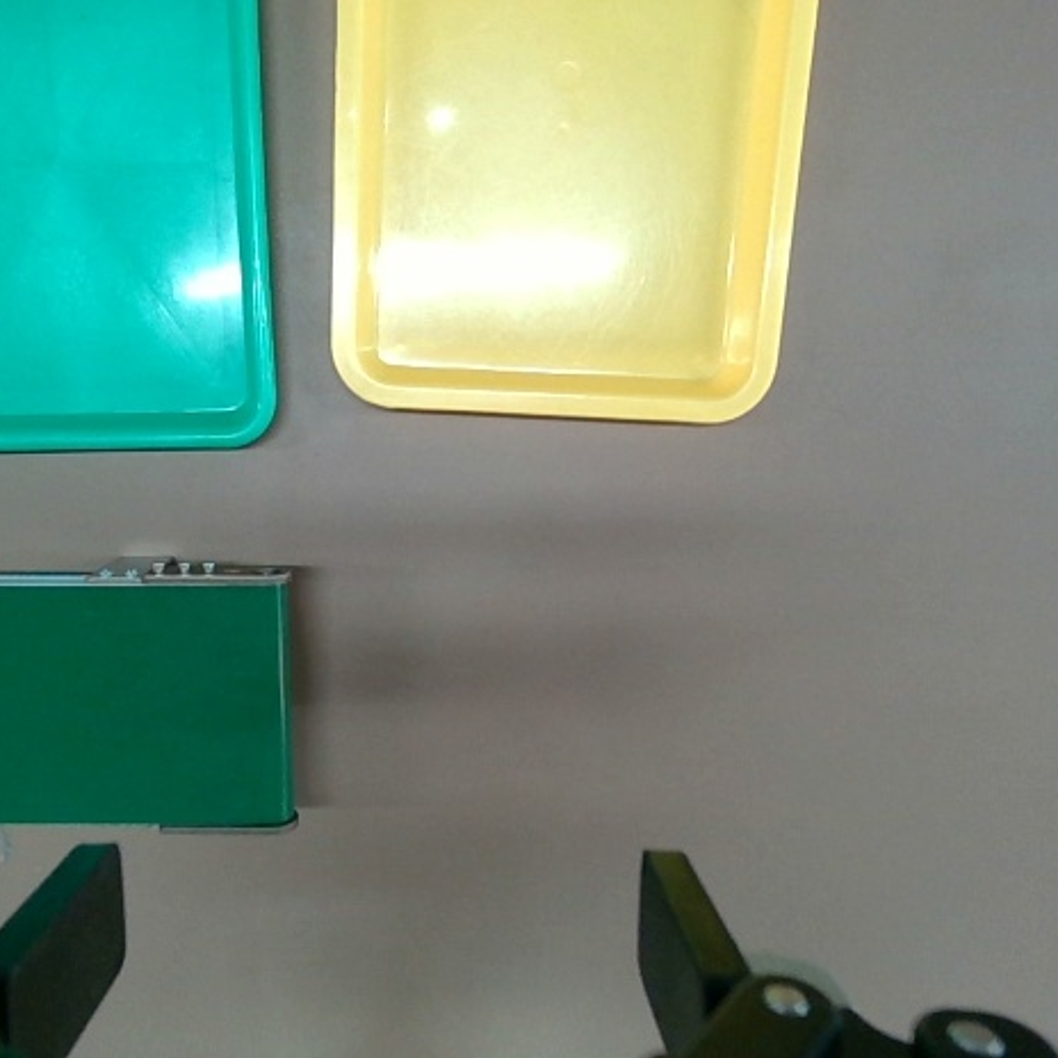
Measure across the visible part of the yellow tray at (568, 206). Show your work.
Actual size ≈ 26.7 cm
Opposite edges: (333, 205), (793, 212)
Apparent size = sqrt((793 - 333)^2 + (212 - 205)^2) = 460 px
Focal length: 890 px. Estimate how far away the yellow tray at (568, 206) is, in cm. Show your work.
Depth = focal length * actual size / apparent size = 890 * 26.7 / 460 = 51.7 cm
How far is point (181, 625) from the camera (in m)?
0.508
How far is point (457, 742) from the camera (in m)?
0.595
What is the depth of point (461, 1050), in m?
0.641
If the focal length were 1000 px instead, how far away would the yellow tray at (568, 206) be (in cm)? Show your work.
Depth = focal length * actual size / apparent size = 1000 * 26.7 / 460 = 58.0 cm
